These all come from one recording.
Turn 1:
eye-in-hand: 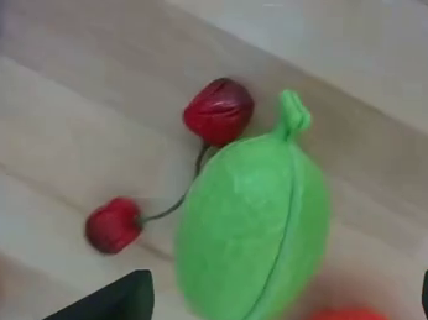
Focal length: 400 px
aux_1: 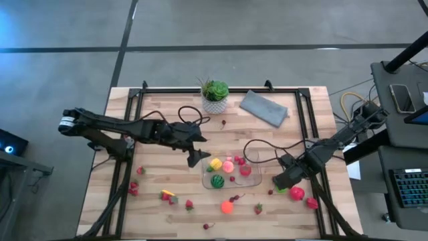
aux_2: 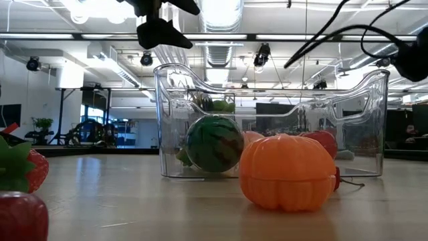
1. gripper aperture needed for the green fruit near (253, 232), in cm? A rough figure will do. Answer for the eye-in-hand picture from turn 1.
Maybe 5 centimeters.
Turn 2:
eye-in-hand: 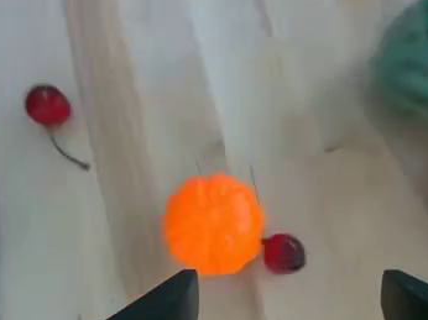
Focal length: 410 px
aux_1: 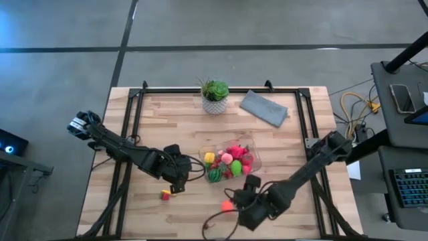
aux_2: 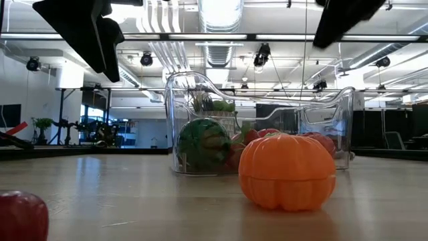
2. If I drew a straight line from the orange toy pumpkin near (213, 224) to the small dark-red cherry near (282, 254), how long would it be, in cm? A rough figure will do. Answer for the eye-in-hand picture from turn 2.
It comes to 4 centimeters.
